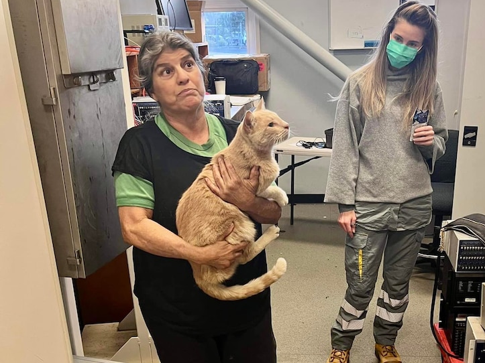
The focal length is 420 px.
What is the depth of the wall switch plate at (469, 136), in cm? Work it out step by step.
Edges: (471, 126), (468, 146)
Actual size ≈ 11.3 cm
Apparent size = √((471 - 468)² + (146 - 126)²) = 20 px
Distance = focal length · actual size / apparent size = 420 · 11.3 / 20 = 237.3 cm
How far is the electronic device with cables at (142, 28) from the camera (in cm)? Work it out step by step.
Edges: (122, 29), (169, 28)
Actual size ≈ 25.7 cm
Apparent size = √((169 - 122)² + (29 - 28)²) = 47 px
Distance = focal length · actual size / apparent size = 420 · 25.7 / 47 = 229.7 cm
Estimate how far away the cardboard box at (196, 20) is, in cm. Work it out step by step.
Edges: (194, 0), (194, 42)
Actual size ≈ 35.6 cm
Apparent size = 42 - 0 = 42 px
Distance = focal length · actual size / apparent size = 420 · 35.6 / 42 = 356.0 cm
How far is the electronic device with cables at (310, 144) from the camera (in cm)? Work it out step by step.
Edges: (296, 144), (325, 143)
Actual size ≈ 19.5 cm
Apparent size = √((325 - 296)² + (144 - 143)²) = 29 px
Distance = focal length · actual size / apparent size = 420 · 19.5 / 29 = 282.4 cm
